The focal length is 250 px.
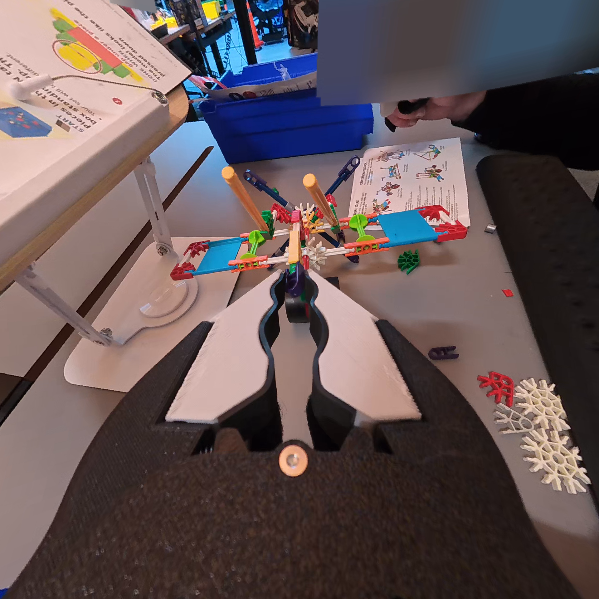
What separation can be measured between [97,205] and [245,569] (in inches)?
24.99

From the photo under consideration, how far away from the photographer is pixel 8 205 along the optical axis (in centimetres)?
13.2

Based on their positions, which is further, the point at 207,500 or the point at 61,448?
the point at 61,448

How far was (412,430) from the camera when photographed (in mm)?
60

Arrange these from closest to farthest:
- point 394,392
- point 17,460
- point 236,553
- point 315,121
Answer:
1. point 236,553
2. point 394,392
3. point 17,460
4. point 315,121

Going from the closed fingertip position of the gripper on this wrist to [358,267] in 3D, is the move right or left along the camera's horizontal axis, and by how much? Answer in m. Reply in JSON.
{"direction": "right", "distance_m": 0.071}

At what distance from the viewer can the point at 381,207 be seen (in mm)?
344

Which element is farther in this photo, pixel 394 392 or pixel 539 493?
pixel 539 493

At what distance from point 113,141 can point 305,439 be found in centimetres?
26.7

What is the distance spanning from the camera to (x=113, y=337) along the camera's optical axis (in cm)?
27.7

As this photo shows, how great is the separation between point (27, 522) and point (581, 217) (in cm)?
59.4

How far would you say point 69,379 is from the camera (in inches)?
10.65

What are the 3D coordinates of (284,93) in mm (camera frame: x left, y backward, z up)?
(24, -392, 321)

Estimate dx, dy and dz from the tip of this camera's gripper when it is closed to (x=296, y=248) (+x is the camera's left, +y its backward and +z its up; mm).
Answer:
(2, -15, 18)

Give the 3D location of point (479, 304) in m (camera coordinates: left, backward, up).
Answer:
(-0.182, -0.254, -0.005)

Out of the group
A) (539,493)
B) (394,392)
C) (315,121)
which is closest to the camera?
(394,392)

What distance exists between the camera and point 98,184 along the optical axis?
7.26 inches

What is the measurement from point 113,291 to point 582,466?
497 millimetres

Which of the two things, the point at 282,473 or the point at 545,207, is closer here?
the point at 282,473

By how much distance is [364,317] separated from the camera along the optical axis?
0.097 metres

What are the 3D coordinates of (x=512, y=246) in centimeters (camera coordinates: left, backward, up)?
(-23.3, -27.5, 5.8)

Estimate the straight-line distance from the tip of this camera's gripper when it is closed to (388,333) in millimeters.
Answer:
75

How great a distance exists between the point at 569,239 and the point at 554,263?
4.3 centimetres

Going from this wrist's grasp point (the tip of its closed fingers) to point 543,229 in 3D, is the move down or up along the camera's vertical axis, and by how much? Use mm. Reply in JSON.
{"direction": "up", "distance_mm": 60}

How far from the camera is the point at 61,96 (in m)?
0.187

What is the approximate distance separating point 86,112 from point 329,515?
0.291 meters

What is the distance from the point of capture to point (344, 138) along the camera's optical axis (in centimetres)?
44.7
